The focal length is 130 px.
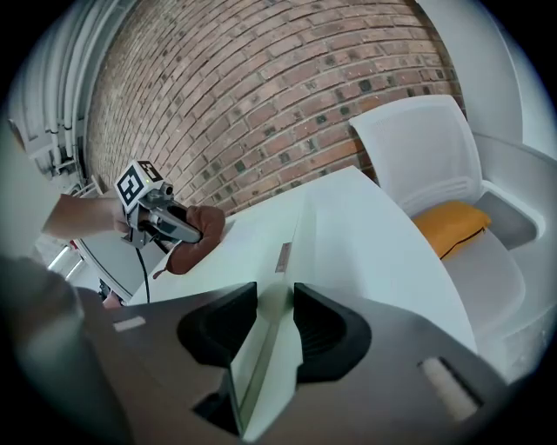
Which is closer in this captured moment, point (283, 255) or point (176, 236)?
point (283, 255)

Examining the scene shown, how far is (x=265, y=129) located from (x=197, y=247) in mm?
432

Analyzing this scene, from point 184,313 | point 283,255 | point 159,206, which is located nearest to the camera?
point 184,313

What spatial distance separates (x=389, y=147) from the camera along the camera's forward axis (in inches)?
11.21

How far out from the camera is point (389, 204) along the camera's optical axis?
0.186 meters

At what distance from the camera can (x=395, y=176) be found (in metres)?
0.302

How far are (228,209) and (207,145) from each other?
1.031 feet

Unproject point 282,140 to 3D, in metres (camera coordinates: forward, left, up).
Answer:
(0.422, -0.017, 0.284)

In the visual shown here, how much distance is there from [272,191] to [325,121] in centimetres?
33.2

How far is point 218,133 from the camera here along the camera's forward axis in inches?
17.28

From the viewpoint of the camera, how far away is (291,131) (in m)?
0.400

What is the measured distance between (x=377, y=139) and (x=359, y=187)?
0.191 meters

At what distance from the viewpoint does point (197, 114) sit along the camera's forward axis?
1.305ft

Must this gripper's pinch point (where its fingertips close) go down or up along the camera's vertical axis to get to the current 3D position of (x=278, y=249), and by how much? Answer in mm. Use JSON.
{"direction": "up", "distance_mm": 21}

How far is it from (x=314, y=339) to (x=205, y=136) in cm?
65.9

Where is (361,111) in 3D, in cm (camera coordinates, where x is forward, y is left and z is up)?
(31.1, -27.4, 35.6)

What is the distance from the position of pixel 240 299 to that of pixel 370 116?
1.715 ft

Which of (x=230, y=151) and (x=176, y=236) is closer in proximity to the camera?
(x=176, y=236)

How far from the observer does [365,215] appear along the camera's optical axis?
0.202 m

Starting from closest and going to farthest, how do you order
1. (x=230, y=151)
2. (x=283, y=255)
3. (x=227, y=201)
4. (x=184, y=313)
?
(x=184, y=313), (x=283, y=255), (x=230, y=151), (x=227, y=201)

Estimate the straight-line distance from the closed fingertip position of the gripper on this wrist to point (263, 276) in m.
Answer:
0.020

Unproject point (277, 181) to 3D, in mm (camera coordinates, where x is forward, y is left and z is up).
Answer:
(516, 2, 159)

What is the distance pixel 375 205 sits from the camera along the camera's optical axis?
20.5 centimetres

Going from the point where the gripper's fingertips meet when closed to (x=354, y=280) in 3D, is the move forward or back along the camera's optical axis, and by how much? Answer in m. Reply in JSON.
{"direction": "forward", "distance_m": 0.030}

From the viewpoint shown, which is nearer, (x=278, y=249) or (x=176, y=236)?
(x=278, y=249)

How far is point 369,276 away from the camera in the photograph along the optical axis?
12.4cm

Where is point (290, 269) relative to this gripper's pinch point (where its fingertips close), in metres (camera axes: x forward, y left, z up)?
(0.017, -0.019, 0.005)
